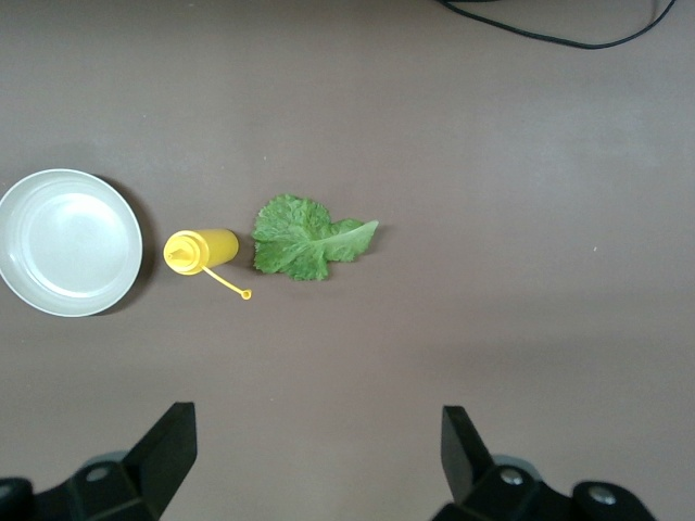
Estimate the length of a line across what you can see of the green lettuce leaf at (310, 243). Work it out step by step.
Real size ~ 14.3 cm
Edge pixels: (255, 225), (355, 258)
Apparent size = sqrt((355 - 255)**2 + (258 - 225)**2) = 105 px
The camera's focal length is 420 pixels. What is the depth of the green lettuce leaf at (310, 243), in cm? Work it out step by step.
Distance from the camera = focal length * real size / apparent size = 420 * 14.3 / 105 = 57.2 cm
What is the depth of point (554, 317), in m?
0.602
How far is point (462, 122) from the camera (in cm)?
57.0
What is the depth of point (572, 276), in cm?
59.6
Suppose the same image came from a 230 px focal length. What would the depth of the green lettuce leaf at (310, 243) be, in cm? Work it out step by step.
Distance from the camera = focal length * real size / apparent size = 230 * 14.3 / 105 = 31.3 cm
